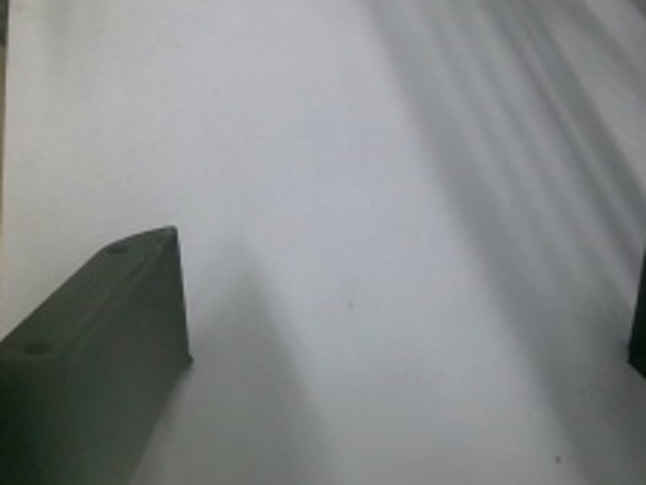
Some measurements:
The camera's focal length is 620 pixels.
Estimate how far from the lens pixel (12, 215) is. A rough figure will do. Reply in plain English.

Approximately 120 millimeters.

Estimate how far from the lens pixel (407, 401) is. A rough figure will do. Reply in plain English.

Approximately 99 millimeters.

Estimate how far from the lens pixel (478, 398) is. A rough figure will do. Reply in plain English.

Approximately 98 millimeters.

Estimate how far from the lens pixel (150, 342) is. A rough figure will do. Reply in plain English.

Approximately 81 millimeters.

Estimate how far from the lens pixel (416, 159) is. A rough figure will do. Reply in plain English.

Approximately 121 millimeters.

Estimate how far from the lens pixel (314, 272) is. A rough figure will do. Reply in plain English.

Approximately 111 millimeters.

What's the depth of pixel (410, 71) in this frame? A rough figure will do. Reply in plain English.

Maybe 132 millimeters.

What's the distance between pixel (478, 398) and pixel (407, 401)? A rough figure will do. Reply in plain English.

Roughly 11 millimeters.

